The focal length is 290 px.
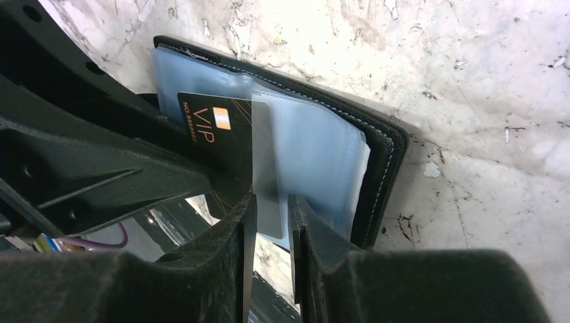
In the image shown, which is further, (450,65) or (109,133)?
(109,133)

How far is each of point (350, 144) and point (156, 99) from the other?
0.456 feet

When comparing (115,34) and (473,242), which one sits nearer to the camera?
(473,242)

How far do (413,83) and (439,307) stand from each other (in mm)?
84

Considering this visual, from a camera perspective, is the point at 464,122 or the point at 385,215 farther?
the point at 385,215

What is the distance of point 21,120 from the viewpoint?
0.369 ft

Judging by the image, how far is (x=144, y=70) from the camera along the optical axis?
0.207 metres

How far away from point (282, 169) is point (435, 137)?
6.8 centimetres

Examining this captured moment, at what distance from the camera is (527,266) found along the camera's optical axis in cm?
9.7

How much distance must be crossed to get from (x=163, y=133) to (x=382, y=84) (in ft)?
0.388

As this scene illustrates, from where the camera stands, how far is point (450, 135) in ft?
0.316

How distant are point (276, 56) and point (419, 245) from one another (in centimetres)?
10.1

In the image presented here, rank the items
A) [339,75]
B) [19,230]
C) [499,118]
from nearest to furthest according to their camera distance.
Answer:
[499,118] < [339,75] < [19,230]

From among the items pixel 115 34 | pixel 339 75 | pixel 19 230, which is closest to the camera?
pixel 339 75

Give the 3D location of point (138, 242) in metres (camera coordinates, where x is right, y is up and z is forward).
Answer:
(-0.204, -0.109, 0.398)

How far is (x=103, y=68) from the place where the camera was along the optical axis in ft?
0.818

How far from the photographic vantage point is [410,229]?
121mm

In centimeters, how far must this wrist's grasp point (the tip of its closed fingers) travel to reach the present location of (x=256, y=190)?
1.2

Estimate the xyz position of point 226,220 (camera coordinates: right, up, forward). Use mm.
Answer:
(-22, -21, 106)

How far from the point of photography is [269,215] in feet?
0.531

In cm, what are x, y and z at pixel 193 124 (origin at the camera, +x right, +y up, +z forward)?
(-4.9, 2.0, 15.2)

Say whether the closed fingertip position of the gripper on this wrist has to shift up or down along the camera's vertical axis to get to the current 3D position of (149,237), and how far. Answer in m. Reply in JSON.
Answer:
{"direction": "down", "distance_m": 0.073}

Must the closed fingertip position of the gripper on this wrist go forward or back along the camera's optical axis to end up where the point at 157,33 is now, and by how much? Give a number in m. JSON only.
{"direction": "forward", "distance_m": 0.030}

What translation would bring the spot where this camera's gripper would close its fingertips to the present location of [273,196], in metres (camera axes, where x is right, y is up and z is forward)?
(0.000, 0.001, 0.004)

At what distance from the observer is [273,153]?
0.138 metres

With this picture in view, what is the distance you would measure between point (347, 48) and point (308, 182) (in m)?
0.058

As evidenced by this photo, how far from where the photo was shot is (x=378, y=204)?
0.115 metres
